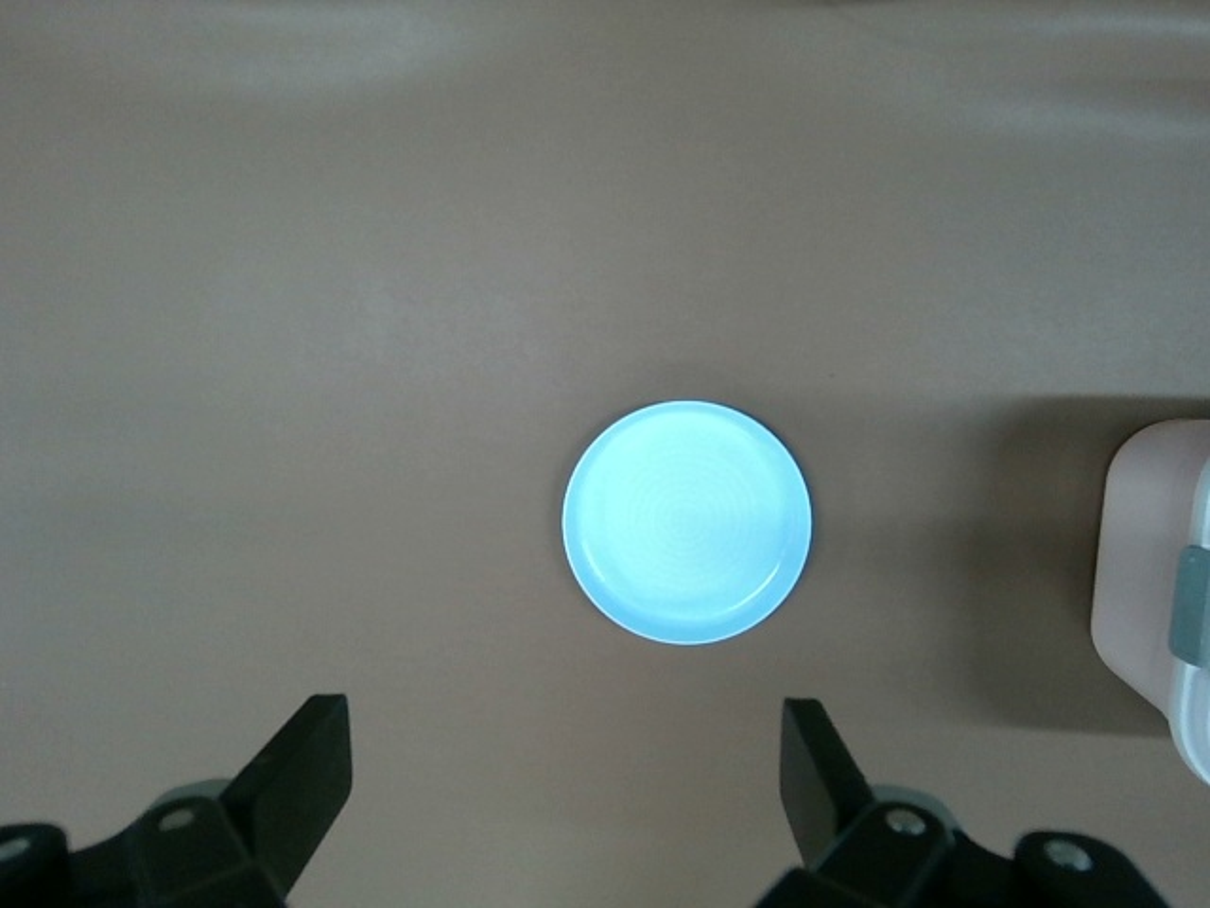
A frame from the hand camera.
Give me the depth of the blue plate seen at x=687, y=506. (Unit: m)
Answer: 0.562 m
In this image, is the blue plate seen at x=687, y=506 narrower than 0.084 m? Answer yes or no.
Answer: no
